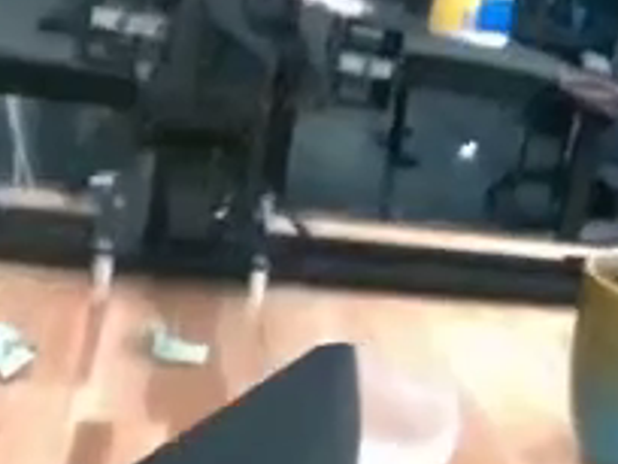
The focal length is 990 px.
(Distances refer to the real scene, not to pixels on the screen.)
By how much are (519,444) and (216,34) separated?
0.286m

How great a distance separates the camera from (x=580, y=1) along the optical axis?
361.8cm

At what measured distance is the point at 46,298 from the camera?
2.222 feet

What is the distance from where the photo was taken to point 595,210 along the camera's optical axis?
2743mm

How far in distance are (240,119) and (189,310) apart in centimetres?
14.1

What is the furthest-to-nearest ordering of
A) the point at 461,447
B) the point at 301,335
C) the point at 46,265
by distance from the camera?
1. the point at 46,265
2. the point at 301,335
3. the point at 461,447

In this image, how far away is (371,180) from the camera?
3534mm

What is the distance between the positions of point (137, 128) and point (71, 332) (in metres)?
0.161

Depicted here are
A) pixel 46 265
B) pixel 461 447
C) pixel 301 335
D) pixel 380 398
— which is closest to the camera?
pixel 380 398

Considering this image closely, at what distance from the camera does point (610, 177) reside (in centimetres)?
257.1

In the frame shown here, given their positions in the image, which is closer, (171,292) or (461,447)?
(461,447)

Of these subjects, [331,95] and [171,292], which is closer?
[331,95]

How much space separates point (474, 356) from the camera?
2.204 ft

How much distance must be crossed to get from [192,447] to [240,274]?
666 millimetres

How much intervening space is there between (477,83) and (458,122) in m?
2.226

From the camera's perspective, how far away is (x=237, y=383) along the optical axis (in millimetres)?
593

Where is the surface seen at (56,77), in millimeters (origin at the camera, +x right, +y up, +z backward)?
(-268, 170, -1149)

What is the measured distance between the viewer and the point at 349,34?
0.594 metres

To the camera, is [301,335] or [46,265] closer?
[301,335]

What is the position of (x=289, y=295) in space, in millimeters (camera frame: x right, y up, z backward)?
(-11, -46, -737)

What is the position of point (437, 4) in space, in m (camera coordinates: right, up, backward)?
(0.175, 0.307, -1.318)

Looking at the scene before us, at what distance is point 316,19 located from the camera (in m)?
0.580

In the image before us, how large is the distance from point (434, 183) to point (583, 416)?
9.888ft
